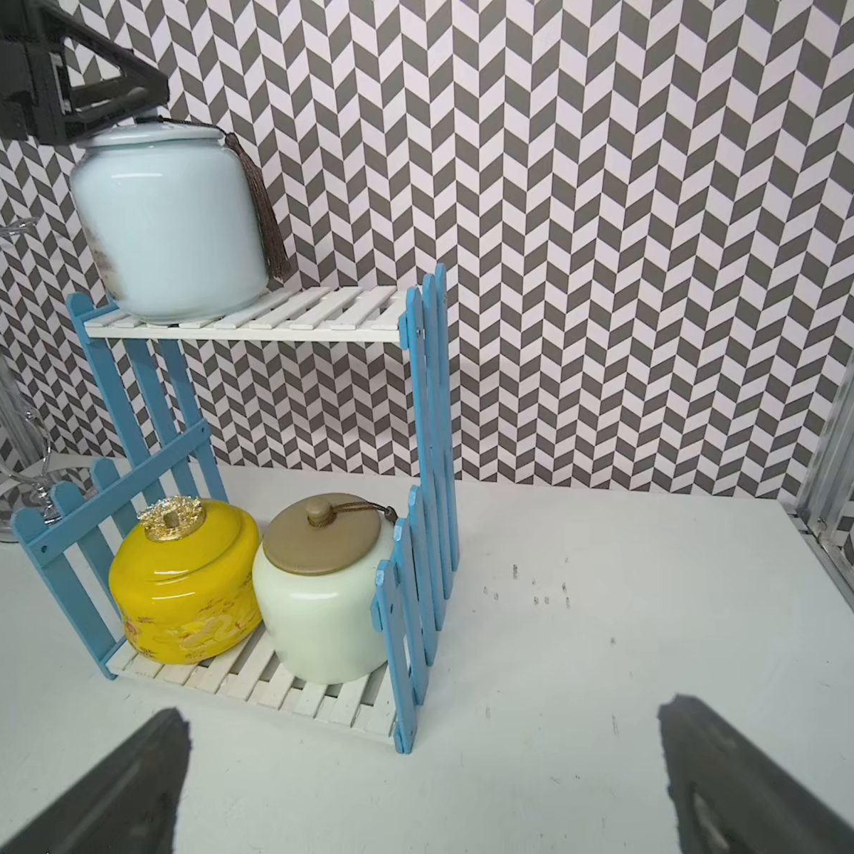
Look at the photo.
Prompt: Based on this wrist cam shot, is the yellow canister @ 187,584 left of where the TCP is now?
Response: yes

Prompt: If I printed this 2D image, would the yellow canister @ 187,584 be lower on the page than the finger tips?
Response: no

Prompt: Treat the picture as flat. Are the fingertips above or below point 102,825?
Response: above

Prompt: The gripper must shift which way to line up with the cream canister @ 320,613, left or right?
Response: left

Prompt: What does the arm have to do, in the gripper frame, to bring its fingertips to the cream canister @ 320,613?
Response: left: 6 cm / down: 18 cm / forward: 21 cm

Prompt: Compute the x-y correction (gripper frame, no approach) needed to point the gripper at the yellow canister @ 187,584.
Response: left: 17 cm / down: 18 cm

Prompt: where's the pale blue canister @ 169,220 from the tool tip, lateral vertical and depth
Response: left: 16 cm / up: 7 cm / forward: 29 cm

